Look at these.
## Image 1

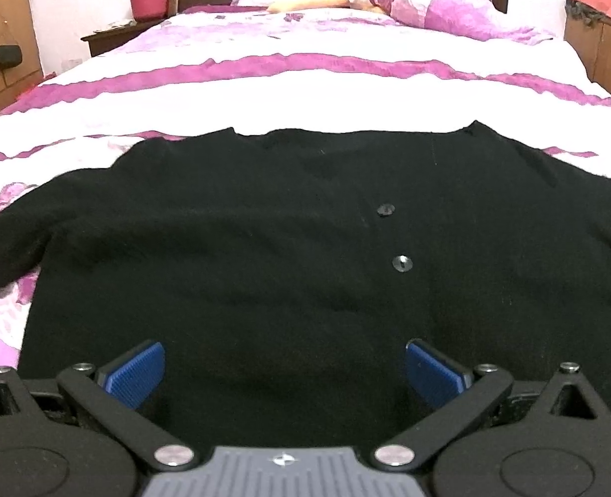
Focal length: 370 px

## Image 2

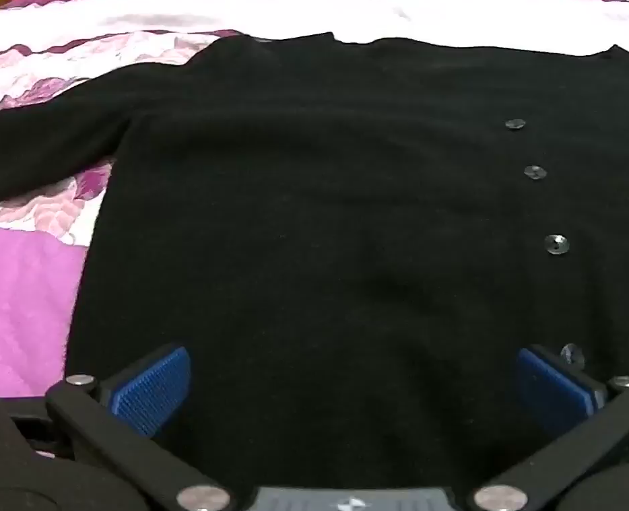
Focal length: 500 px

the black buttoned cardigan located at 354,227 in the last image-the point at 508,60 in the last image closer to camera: the black buttoned cardigan located at 354,227 in the last image
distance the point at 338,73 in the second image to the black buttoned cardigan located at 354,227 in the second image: 171 millimeters
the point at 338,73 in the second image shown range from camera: 349 millimeters
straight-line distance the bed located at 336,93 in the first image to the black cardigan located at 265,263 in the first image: 302 millimeters
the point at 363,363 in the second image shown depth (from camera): 183 millimeters
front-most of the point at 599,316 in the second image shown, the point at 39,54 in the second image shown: the point at 599,316 in the second image shown
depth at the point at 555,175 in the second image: 249 millimeters
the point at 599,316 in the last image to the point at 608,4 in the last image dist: 458 millimeters
